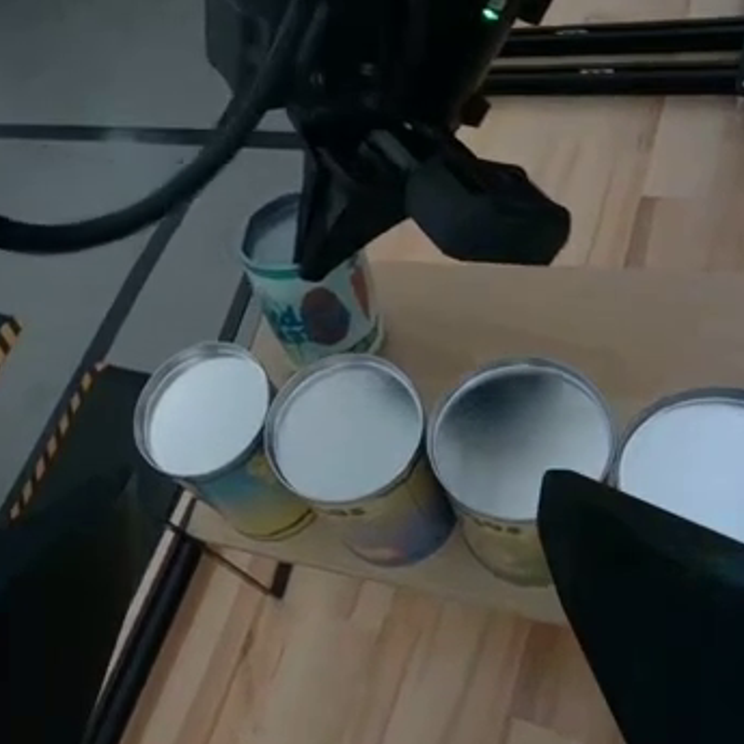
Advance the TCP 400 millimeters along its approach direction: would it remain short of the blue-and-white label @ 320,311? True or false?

False.

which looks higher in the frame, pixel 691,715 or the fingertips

The fingertips.

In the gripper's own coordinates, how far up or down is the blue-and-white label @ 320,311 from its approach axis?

33 millimeters down.

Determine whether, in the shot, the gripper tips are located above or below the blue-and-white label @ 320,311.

Below.

